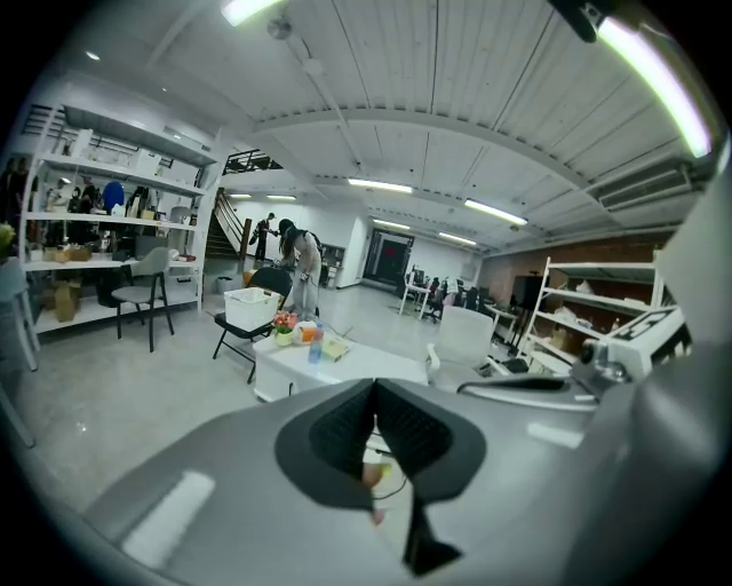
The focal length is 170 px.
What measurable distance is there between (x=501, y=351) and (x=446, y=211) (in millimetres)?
3558

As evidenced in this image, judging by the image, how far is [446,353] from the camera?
1193 millimetres

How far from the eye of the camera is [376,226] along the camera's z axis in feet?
17.244

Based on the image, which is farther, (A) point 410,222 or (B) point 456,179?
(A) point 410,222

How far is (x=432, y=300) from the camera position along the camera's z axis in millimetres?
4088

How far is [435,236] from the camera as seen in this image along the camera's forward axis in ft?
16.351

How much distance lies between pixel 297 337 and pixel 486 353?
140.6 cm

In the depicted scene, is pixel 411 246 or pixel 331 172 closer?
pixel 331 172

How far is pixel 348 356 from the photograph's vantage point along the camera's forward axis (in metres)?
1.022

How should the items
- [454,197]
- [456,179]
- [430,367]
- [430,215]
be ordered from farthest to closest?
[430,215] > [454,197] > [456,179] > [430,367]

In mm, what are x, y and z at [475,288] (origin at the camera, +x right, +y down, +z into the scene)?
(2667, -93, 4010)

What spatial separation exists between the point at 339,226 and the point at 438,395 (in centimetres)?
519.8

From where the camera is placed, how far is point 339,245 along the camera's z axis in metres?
4.814

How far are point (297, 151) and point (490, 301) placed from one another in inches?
237.06

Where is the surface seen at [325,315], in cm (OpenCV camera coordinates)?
(-76.4, 38.4, 284.1)

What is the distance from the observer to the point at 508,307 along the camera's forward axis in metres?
3.634

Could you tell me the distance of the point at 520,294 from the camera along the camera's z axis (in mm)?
3133

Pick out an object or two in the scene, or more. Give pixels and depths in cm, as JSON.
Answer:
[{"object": "table", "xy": [332, 367], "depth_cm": 87.2}, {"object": "bottle", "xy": [313, 342], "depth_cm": 85.6}]
